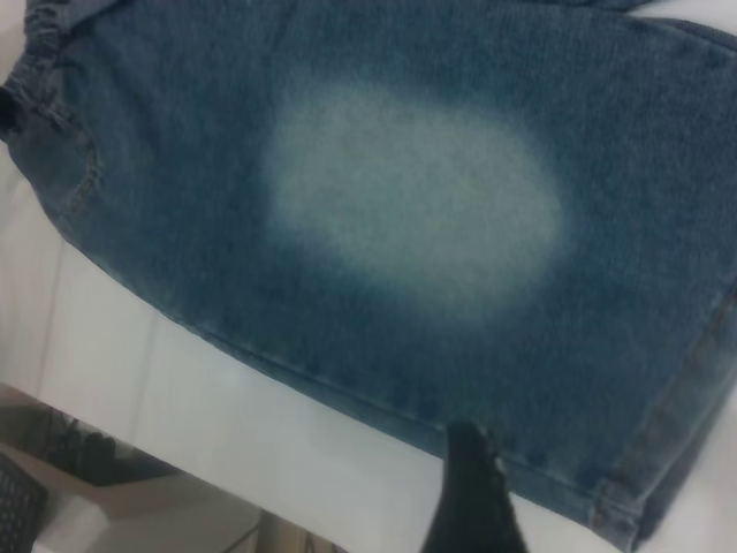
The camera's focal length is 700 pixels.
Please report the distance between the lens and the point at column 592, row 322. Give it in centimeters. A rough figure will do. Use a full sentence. The point at column 592, row 322 sits 30 centimeters from the camera.
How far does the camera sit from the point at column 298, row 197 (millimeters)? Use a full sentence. The z-distance from the camera to the point at column 298, row 197 is 401 millimeters.
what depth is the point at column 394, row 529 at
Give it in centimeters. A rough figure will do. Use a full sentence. The distance from the camera to the point at column 394, row 529 is 35 centimeters.
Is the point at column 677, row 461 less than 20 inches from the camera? Yes.
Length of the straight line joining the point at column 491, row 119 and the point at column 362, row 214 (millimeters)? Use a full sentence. From the point at column 491, row 119 to the point at column 362, row 214 it is 84 millimeters.
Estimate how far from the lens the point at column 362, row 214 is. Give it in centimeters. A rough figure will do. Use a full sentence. In this image, the depth of the point at column 362, row 214 is roughly 38 centimeters.
